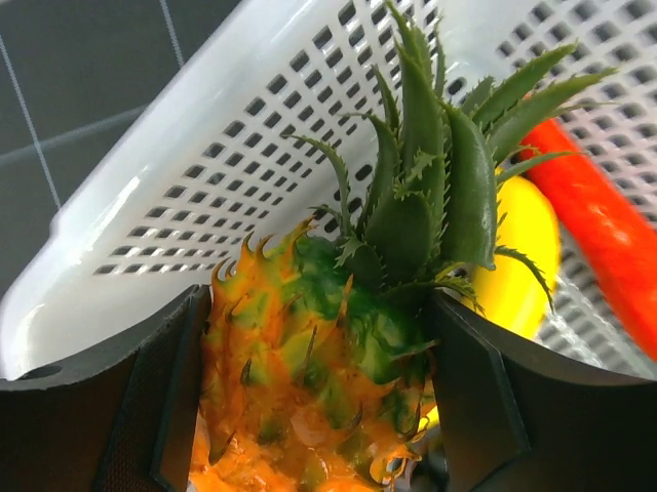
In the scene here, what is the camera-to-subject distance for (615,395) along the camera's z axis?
2.02 inches

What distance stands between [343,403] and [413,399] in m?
0.02

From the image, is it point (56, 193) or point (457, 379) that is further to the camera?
point (56, 193)

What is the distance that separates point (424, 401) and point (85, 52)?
26.2 centimetres

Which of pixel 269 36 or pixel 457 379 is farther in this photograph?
pixel 269 36

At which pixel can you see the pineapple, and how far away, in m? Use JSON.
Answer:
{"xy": [308, 349], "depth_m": 0.112}

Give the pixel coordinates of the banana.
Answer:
(529, 246)

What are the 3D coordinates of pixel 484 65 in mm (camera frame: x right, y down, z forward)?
(82, -98, 213)

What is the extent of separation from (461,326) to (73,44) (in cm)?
26.6

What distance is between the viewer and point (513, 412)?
0.259 feet

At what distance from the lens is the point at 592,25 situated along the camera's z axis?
17.0 centimetres

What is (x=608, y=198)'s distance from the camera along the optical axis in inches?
7.91

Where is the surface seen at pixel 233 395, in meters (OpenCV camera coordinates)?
(-0.028, 0.042, 0.115)

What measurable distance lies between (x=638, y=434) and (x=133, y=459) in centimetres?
8.9

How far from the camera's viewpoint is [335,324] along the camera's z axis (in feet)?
0.38

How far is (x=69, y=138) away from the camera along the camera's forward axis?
24.2cm

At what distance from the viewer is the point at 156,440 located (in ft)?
0.31

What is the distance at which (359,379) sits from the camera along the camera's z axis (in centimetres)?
11.4
